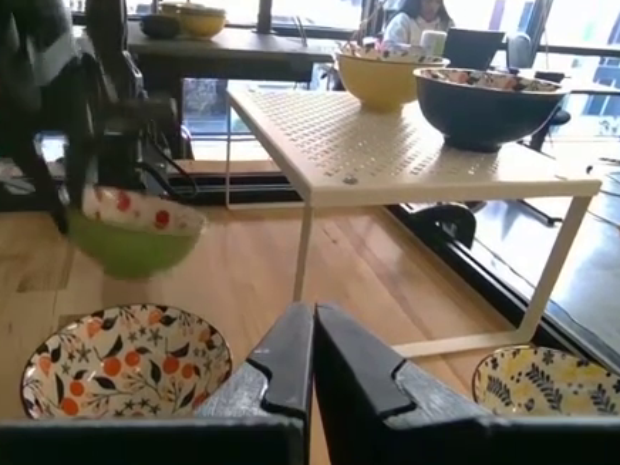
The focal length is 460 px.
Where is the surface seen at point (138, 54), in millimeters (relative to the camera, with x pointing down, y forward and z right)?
(-364, 922, -352)

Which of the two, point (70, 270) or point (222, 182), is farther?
point (222, 182)

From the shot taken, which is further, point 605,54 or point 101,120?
point 605,54

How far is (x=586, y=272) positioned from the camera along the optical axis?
2.361 meters

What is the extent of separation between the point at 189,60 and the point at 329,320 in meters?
0.986

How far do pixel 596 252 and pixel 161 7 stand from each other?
2507 mm

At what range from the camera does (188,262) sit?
19.01 inches

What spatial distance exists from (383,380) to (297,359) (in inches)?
0.55

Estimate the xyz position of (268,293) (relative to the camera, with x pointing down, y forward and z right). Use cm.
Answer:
(6.0, 44.9, -4.2)

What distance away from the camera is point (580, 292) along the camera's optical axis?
86.03 inches

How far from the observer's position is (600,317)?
2.010 m

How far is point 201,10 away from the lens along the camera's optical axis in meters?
1.041

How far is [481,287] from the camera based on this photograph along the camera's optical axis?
49.3 cm

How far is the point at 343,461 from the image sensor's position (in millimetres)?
78

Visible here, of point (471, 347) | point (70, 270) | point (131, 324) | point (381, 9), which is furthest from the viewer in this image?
point (381, 9)

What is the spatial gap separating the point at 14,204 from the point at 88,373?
1.126 feet

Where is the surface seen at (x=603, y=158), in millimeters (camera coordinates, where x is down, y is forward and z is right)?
(-610, 4015, 2418)

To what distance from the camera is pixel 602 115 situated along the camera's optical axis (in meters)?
4.108

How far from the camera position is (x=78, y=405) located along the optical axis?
0.280m

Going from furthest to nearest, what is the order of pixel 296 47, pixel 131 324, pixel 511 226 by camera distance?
pixel 511 226, pixel 296 47, pixel 131 324

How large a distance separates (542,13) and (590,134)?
4.082ft

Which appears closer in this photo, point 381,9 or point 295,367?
point 295,367

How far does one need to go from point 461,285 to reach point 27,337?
0.419 meters
